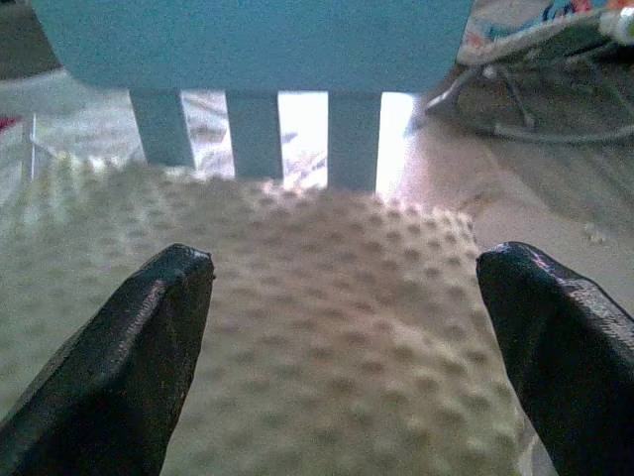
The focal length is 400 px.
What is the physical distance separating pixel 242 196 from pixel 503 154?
0.86 meters

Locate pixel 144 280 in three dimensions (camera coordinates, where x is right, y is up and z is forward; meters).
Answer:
(-0.034, -0.009, 0.077)

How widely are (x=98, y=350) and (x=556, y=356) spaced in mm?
78

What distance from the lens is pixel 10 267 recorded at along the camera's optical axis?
24.7 cm

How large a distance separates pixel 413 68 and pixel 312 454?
0.24m

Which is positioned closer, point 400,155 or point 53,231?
point 53,231

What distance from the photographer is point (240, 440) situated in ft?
0.55

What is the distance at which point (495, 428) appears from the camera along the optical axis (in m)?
0.17

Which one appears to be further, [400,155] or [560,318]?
[400,155]

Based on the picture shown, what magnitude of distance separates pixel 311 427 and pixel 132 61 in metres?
0.29

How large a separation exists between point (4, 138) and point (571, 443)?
145.2 cm

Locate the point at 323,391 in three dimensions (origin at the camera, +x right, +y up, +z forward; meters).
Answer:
(0.002, -0.072, 0.183)

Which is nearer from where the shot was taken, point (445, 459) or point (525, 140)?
point (445, 459)

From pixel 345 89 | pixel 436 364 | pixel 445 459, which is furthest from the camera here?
pixel 345 89

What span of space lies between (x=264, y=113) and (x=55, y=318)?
200 millimetres

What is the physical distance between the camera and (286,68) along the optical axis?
29.3 cm

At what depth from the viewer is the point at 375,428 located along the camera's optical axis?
0.17 m

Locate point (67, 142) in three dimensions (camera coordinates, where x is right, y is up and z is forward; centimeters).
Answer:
(-69.4, 25.2, 110.5)

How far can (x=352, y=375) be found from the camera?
0.19 meters

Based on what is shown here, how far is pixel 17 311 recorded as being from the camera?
0.723ft

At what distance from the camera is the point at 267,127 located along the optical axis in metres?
0.32

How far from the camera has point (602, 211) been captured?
2.775 feet

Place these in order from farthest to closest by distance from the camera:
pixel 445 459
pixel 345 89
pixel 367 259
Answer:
pixel 345 89
pixel 367 259
pixel 445 459
